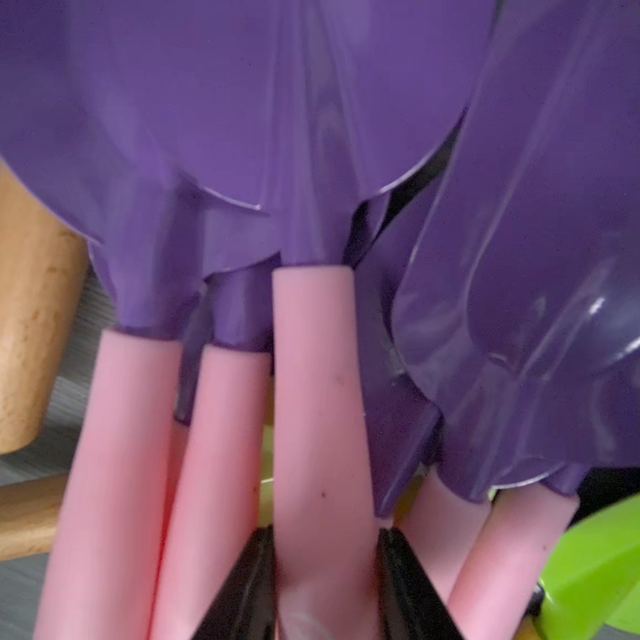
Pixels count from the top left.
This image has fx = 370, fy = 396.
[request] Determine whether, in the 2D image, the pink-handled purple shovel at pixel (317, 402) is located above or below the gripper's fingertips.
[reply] above
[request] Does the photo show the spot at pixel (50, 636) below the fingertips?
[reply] yes
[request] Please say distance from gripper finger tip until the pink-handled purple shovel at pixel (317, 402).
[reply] 0.043 m
